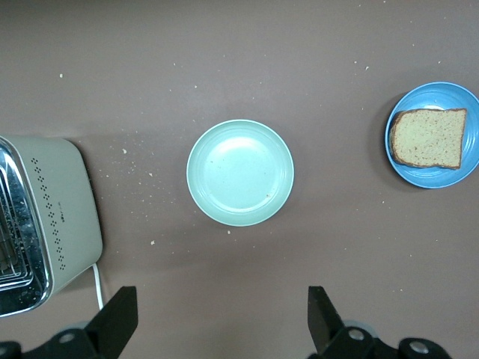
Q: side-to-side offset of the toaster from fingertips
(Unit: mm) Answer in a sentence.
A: The left-right offset of the toaster with respect to the end effector is 258 millimetres left.
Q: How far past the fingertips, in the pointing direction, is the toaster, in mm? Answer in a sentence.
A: The approach-axis offset between the TCP and the toaster is 236 millimetres.
